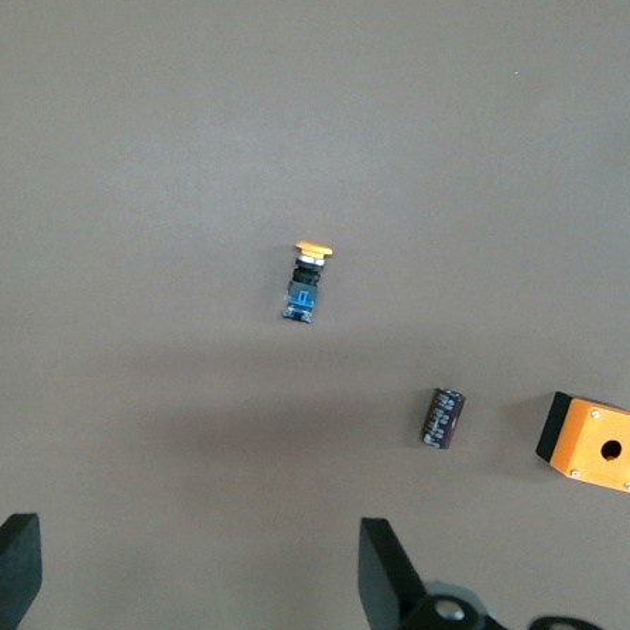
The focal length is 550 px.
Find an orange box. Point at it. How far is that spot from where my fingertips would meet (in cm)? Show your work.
Where the fingertips would meet: pixel (204, 531), depth ≈ 16.4 cm
Orange box: pixel (596, 442), depth ≈ 54.5 cm
Ahead = object depth - fingertip depth = 54.5 - 16.4 = 38.1 cm
Right of the fingertips ≈ 36.9 cm
Down from the fingertips ≈ 5.1 cm
Total distance = √(ahead² + right² + down²) = √(38.1² + 36.9² + 5.1²) = 53.3 cm
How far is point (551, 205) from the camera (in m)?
0.569
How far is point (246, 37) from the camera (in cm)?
55.4
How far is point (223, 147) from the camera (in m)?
0.572
